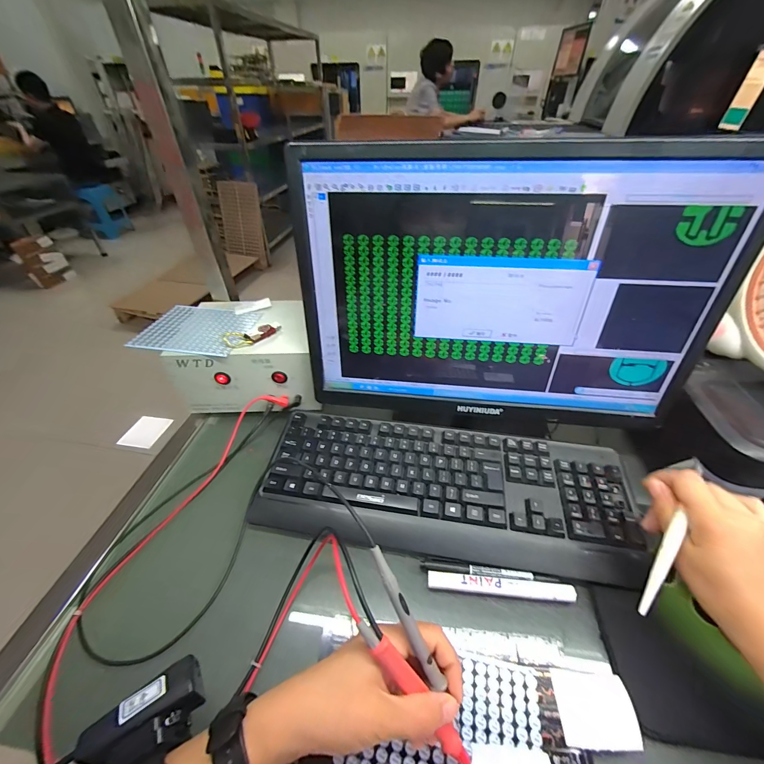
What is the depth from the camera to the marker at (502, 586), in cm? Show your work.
Opposite edges: (427, 580), (576, 594)
True size parallel to the image plane ≈ 15.3 cm
Apparent size = sqrt((576 - 427)^2 + (594 - 580)^2) = 150 px
Focal length ≈ 340 px
Depth = focal length * true size / apparent size = 340 * 15.3 / 150 = 34.7 cm
